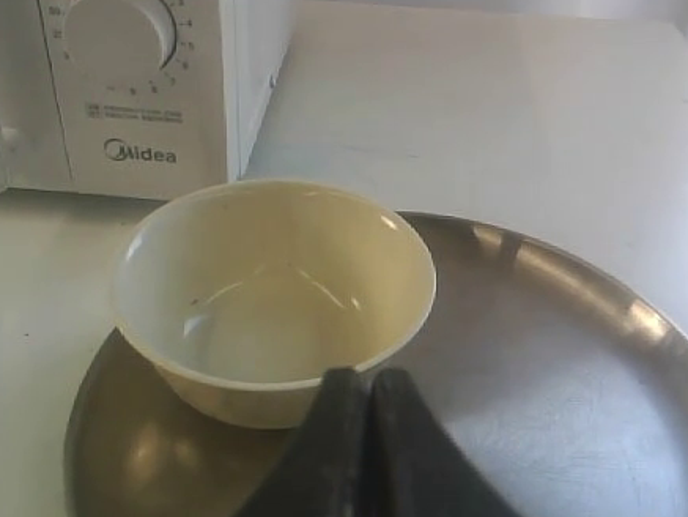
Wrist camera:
Q1. Locate the silver tray with one point.
A1. (x=592, y=416)

Q2. Give the pixel coordinates of a cream bowl.
A2. (x=273, y=295)

